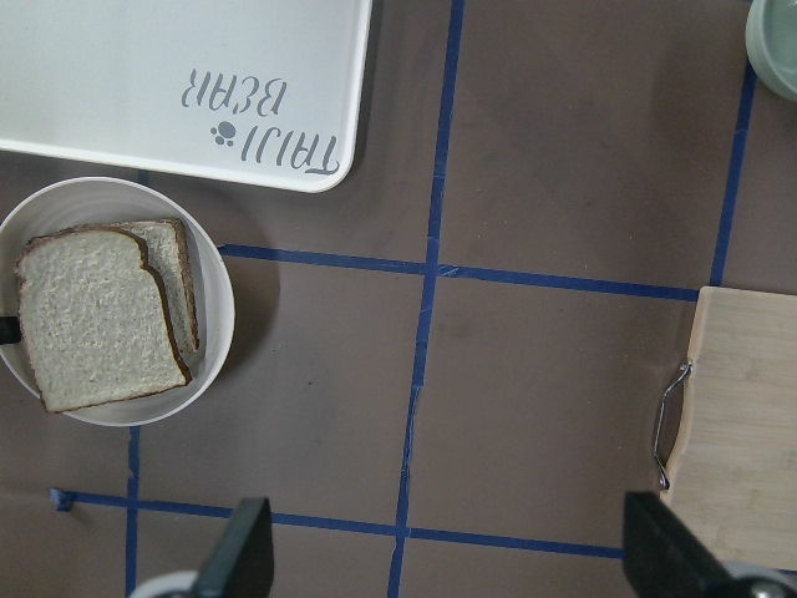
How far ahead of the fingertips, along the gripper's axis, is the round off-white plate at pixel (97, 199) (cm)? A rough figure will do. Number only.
30
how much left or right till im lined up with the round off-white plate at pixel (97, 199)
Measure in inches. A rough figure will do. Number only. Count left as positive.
+10
